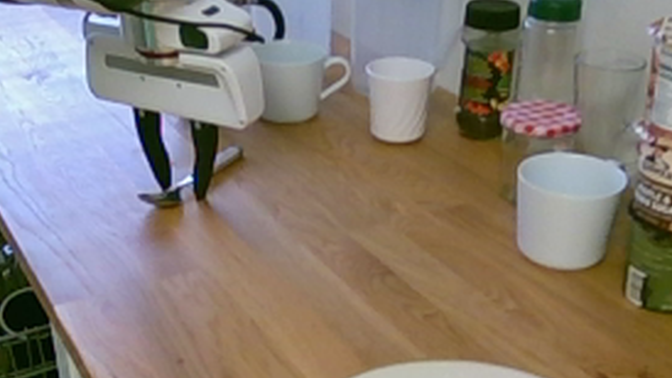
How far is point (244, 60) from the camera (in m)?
0.898
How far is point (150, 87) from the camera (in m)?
0.955
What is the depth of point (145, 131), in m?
1.002
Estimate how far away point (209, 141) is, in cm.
96.4
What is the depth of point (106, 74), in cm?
97.8
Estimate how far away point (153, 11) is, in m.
0.874
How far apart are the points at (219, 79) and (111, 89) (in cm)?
14.6
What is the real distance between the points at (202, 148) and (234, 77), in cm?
10.7
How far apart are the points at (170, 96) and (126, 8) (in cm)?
15.0
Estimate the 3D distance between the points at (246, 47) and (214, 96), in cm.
5.6
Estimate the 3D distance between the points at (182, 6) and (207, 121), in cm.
11.8
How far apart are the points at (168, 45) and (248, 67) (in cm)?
7.9
